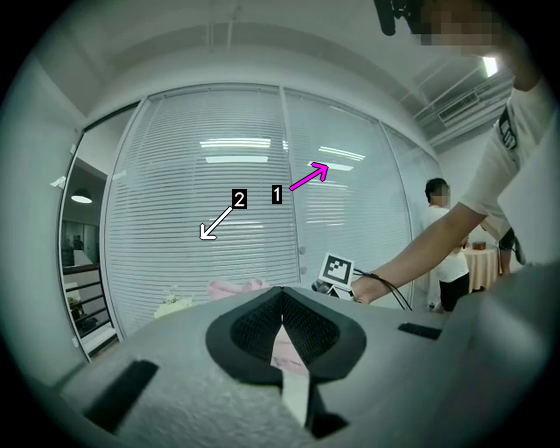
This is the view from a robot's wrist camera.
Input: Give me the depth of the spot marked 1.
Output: 756 millimetres
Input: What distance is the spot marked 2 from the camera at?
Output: 559 millimetres
